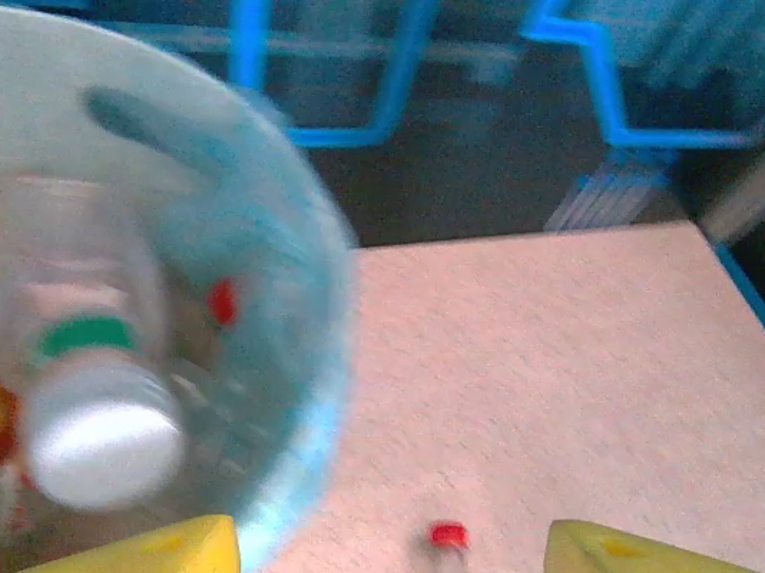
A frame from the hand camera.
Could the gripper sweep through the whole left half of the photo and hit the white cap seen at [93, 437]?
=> yes
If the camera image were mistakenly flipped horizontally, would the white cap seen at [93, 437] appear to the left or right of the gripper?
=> right
